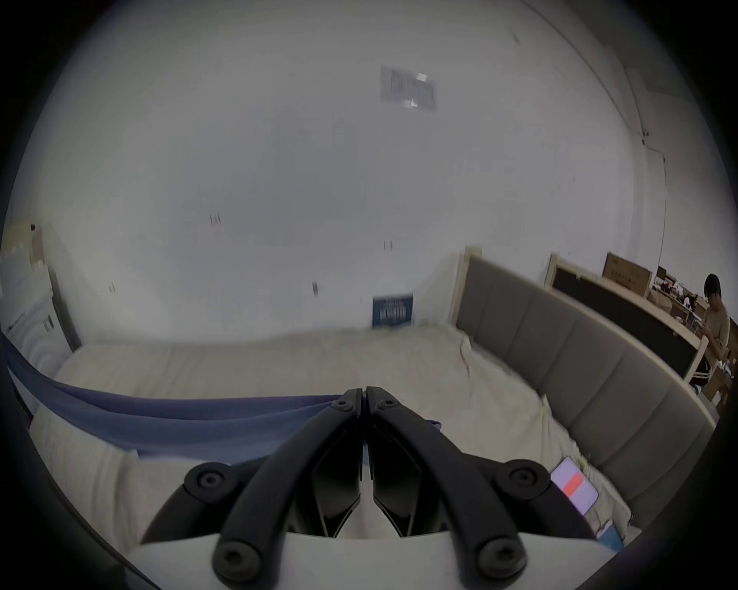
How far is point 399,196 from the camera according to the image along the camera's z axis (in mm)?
726

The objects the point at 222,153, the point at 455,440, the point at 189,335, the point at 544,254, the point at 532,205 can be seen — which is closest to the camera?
the point at 455,440

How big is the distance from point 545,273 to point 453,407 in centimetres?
121.3

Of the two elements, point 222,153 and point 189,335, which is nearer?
point 222,153

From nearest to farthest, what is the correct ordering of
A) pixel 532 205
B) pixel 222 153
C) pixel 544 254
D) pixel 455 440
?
pixel 455 440 → pixel 222 153 → pixel 532 205 → pixel 544 254

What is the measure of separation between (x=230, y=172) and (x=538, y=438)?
1.158 m

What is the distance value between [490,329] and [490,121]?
90.0 centimetres

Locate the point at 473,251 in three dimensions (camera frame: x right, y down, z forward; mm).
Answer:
(418, -179, 806)

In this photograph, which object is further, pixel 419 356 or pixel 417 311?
pixel 417 311

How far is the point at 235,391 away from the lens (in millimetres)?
503

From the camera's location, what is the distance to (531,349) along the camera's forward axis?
1.645 ft

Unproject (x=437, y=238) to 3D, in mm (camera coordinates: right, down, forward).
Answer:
(274, -228, 832)

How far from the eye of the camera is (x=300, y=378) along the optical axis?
23.06 inches

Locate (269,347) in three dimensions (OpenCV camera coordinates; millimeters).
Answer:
(-357, 187, 714)

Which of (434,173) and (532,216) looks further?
(532,216)

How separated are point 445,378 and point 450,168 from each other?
0.758 m

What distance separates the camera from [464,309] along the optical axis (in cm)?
82.7

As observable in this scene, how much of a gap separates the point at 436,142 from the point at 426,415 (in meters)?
0.903

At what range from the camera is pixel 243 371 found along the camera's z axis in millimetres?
585

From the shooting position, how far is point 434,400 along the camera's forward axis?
0.517 metres

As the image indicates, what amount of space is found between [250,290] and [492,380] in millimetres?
851

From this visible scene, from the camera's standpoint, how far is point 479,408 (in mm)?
471

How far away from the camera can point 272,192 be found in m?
0.614
